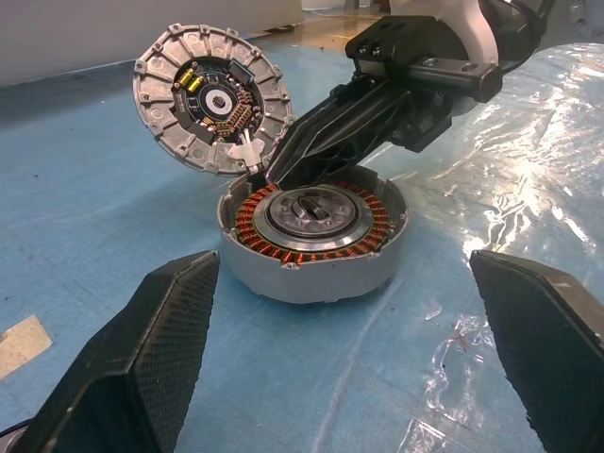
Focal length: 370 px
Need depth of the point at (500,171) from the camera. In inches, please. No need to be exact. Just the number. Answer: 11
How much more distant from the viewpoint is the point at (339,17) than the point at (539,211)? In inches, please. No need to be exact. Just the number. Answer: 26
distance from camera to the point at (174,204)? In inches, please. No need to be exact. Just the number. Answer: 9
How far back from the lens is the point at (50,310)? In inches, please. No need to be exact. Just the number. Answer: 7
